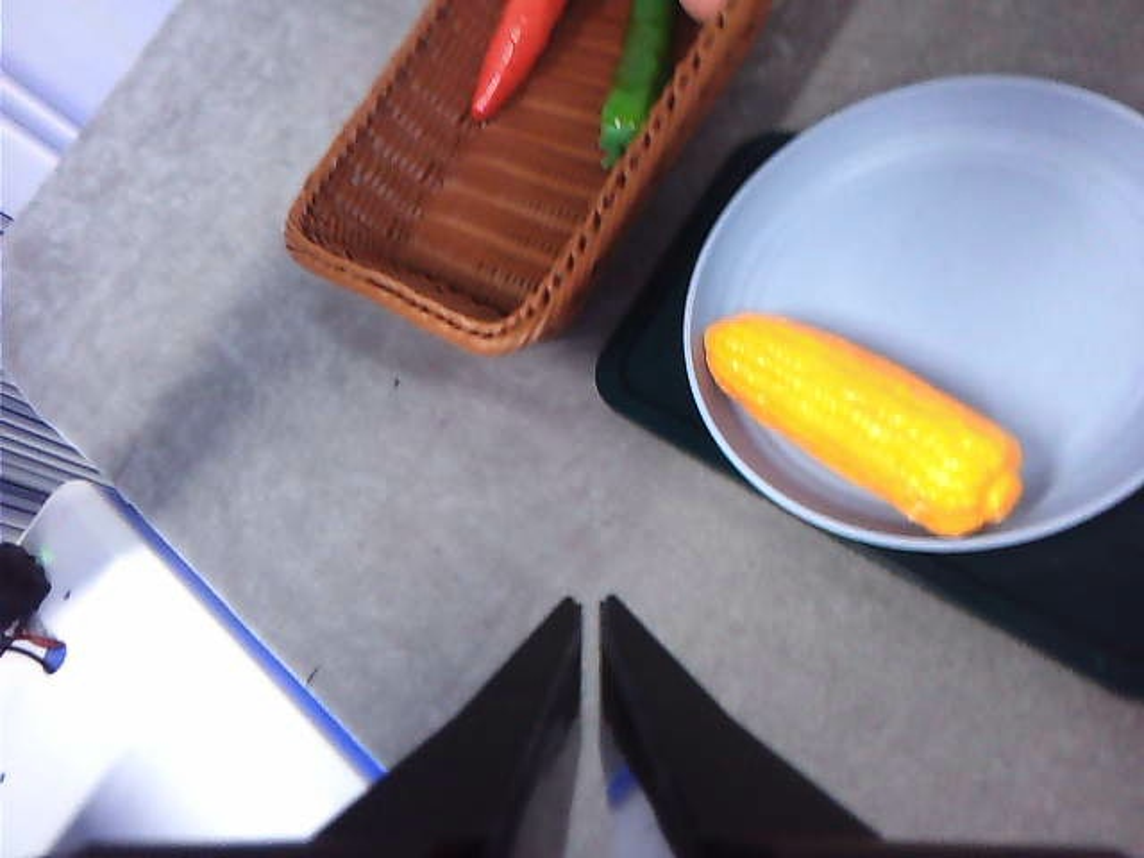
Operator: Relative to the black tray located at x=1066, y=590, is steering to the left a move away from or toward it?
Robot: Away from
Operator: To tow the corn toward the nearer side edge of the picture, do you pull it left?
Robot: No
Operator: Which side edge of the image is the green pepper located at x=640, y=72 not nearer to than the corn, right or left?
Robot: Right
